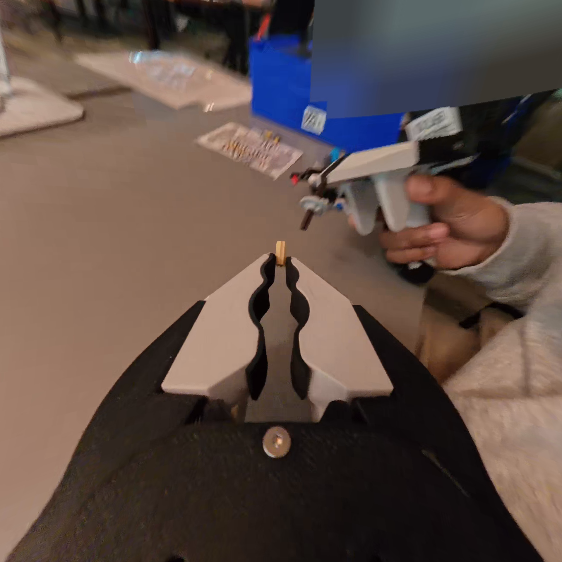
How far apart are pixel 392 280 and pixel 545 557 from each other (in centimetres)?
19.8

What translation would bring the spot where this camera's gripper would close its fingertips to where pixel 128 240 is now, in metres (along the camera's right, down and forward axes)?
(-0.145, -0.024, 0.072)

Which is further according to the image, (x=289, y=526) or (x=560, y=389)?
(x=560, y=389)

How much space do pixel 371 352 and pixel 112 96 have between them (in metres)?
0.576

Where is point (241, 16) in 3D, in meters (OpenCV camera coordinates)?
(-0.333, -2.240, 1.995)

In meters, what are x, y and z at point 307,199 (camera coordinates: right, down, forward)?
(0.017, -0.051, 0.147)

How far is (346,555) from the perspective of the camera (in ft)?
0.121

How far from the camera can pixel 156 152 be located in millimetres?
325

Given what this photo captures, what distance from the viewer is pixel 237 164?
0.346 metres

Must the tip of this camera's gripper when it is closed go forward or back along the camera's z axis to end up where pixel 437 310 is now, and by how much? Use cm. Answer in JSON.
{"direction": "forward", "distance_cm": 10.2}

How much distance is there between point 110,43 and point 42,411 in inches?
176.91

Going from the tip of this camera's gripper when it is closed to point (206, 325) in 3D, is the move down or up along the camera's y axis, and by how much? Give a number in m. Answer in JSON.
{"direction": "down", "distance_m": 0.030}

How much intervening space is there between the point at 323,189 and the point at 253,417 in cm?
15.4

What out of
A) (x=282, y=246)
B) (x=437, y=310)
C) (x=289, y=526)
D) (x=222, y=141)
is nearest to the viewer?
(x=289, y=526)

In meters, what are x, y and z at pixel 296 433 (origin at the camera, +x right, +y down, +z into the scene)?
(0.003, 0.033, 0.052)

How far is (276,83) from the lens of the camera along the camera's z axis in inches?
16.41

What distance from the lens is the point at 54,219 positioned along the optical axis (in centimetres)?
22.2

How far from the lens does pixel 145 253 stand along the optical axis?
219mm

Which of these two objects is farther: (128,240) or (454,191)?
(128,240)

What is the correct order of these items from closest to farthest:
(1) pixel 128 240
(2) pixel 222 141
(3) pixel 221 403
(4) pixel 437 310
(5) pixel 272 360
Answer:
(3) pixel 221 403
(5) pixel 272 360
(1) pixel 128 240
(4) pixel 437 310
(2) pixel 222 141

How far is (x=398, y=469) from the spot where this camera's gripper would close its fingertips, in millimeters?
120

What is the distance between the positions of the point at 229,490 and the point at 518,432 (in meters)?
0.171

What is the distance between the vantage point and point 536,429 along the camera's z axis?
126 millimetres

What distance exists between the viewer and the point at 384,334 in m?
0.082

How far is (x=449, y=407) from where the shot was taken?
0.060 metres

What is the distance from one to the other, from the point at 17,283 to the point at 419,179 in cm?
31.4

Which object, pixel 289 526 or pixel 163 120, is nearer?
pixel 289 526
